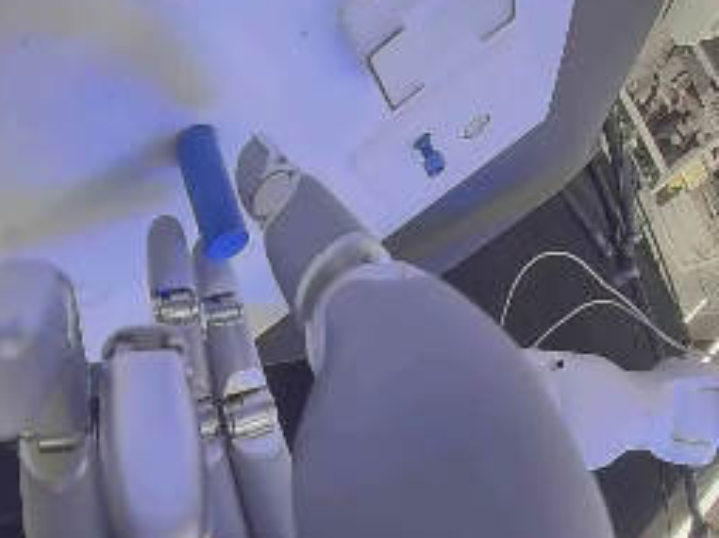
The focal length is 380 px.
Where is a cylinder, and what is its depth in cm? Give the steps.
Location: (213, 199)
Edges: (193, 129), (230, 256)
Apparent span = √((230 − 193)² + (256 − 129)²) = 132 px
Real span ≈ 4.2 cm
Distance from the camera = focal length × real span ÷ apparent span = 380 × 4.2 ÷ 132 = 12.1 cm
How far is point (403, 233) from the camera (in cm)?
37.4
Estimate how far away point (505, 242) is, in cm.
70.7
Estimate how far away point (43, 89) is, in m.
0.089
